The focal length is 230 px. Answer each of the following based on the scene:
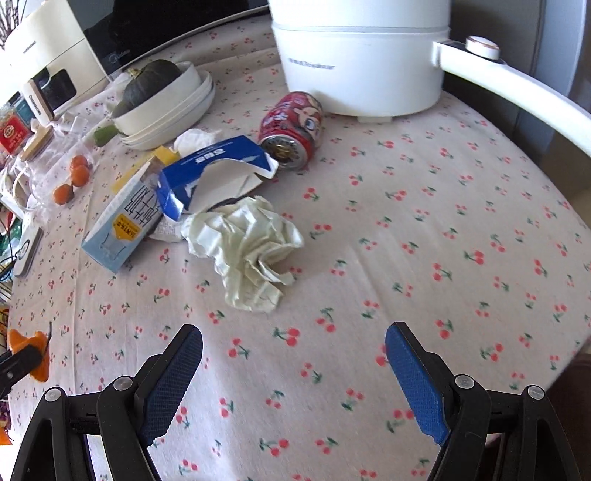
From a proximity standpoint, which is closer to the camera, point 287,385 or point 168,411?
point 168,411

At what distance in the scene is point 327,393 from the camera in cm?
15.0

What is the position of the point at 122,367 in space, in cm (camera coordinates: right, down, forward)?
(-17.2, 12.1, 19.3)

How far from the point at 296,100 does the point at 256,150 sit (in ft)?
0.268

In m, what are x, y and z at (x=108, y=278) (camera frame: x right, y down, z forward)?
(-0.225, 0.040, 0.250)

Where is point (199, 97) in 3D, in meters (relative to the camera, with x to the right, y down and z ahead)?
(-0.147, -0.228, 0.330)

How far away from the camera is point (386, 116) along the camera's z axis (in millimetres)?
252

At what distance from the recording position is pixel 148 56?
314 millimetres

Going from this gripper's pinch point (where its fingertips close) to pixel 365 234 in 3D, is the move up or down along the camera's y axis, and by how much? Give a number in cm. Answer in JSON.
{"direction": "up", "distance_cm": 4.5}

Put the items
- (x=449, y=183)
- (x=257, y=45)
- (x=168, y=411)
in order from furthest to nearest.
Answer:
(x=257, y=45)
(x=449, y=183)
(x=168, y=411)

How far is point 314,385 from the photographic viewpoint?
0.155 metres

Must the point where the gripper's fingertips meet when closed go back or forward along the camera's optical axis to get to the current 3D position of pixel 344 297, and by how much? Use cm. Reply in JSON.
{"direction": "forward", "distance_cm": 5.5}

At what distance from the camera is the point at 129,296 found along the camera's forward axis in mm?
230

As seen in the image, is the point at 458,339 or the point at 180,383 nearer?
the point at 180,383

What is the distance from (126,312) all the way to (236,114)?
31.1cm

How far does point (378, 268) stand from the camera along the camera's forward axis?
0.187m

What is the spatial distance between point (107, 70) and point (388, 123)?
1.598 ft

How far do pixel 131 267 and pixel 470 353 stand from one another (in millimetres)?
329

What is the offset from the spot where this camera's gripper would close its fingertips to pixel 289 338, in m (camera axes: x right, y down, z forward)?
(-0.005, 0.030, 0.047)

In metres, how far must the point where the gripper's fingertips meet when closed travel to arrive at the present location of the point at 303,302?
0.061

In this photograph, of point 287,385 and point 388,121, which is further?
point 388,121

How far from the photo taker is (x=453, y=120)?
0.800 ft

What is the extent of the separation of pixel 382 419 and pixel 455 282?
111mm

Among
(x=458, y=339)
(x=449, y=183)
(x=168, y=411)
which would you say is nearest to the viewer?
(x=168, y=411)

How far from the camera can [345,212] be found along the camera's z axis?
0.707ft

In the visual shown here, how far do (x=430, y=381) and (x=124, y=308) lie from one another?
277mm

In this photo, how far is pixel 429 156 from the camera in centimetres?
22.5
